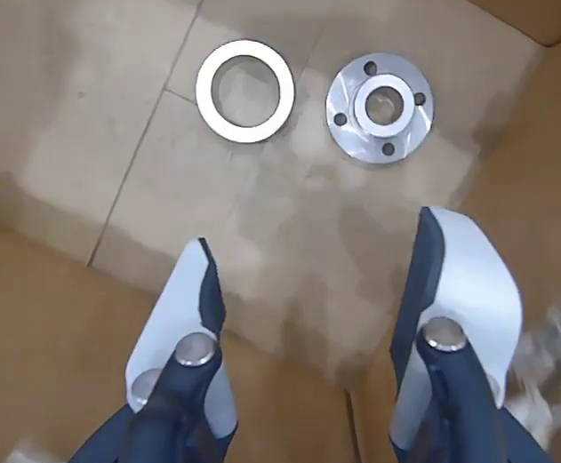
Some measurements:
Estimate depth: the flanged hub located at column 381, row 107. approximately 0.233 meters
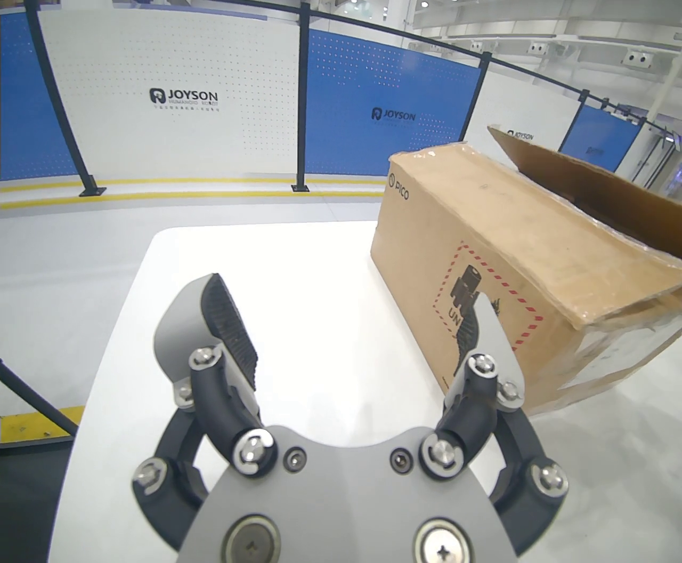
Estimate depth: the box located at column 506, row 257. approximately 0.185 meters
